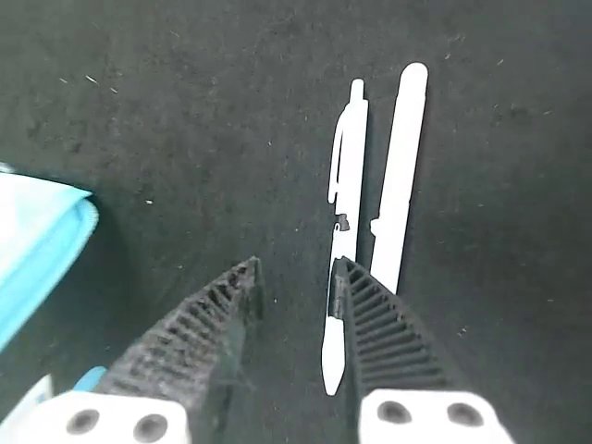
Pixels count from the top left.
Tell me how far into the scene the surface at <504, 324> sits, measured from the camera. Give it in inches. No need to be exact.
Depth: 8 in.
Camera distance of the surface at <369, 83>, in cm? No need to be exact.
The surface at <369, 83> sits about 20 cm away.
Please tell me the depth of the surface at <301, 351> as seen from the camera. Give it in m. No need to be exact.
Looks like 0.20 m.
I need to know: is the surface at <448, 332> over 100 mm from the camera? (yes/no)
Yes
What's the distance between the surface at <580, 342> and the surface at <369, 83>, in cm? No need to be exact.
roughly 15 cm
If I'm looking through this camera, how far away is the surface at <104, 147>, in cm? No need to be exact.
Looks like 21 cm.
